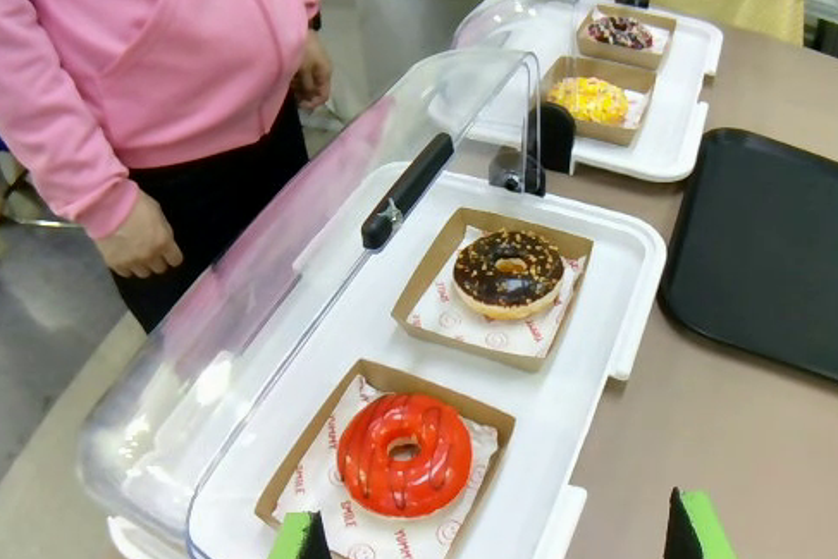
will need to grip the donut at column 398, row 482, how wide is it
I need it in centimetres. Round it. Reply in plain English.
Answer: Side to side, the width of the donut at column 398, row 482 is about 9 cm.
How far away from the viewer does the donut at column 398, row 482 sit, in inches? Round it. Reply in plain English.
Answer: In this image, the depth of the donut at column 398, row 482 is roughly 16 in.
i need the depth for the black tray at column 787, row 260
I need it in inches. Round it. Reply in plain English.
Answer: From where the picture was taken, the black tray at column 787, row 260 is about 22 in away.
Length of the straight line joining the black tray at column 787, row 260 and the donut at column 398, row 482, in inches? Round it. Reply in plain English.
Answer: Going straight from the black tray at column 787, row 260 to the donut at column 398, row 482 covers 17 in.
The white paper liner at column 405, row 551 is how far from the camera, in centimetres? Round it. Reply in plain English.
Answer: Relative to the camera, the white paper liner at column 405, row 551 sits at a depth of 40 cm.
